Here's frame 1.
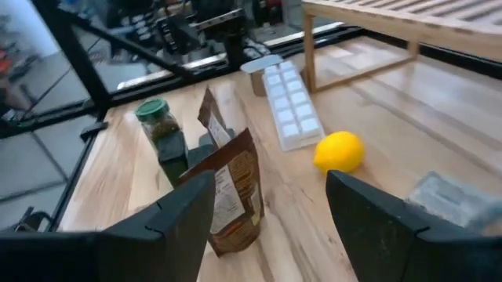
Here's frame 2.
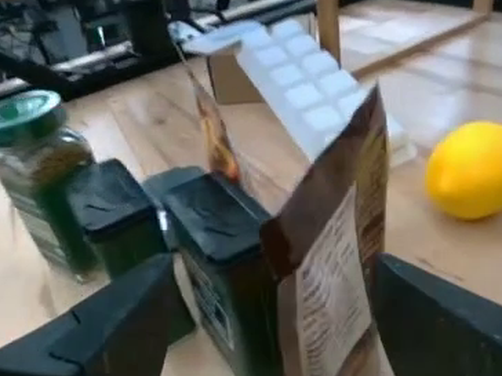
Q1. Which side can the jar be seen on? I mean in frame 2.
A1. left

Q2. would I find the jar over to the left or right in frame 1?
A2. left

